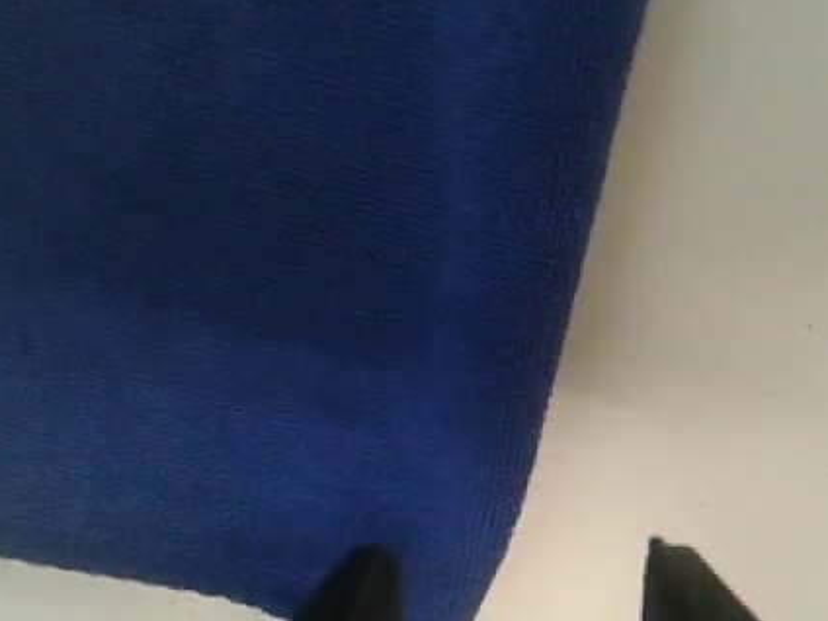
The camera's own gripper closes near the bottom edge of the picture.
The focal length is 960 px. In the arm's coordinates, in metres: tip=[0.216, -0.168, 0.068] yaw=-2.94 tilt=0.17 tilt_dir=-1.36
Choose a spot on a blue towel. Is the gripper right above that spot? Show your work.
Blue towel: at (241, 202)
Going straight down, the gripper lands at: (518, 497)
Error right in the image: about -0.045 m
Error up in the image: about 0.050 m
Image right, in the arm's axes = (cos(yaw), sin(yaw)) = (cos(-2.94), sin(-2.94)) = (-0.980, -0.200)
Image up, in the arm's axes = (-sin(yaw), cos(yaw)) = (0.200, -0.980)
Move = error right * image right + error up * image up = -0.045 * (-0.980, -0.200) + 0.050 * (0.200, -0.980) = (0.054, -0.040) m
New position = tip + move = (0.216, -0.168) + (0.054, -0.040) = (0.270, -0.208) m
Length of the move = sqrt(0.054^2 + (-0.040)^2) = 0.067 m
Lined up (within 0.02 m)? 0.067 >= 0.02, so no
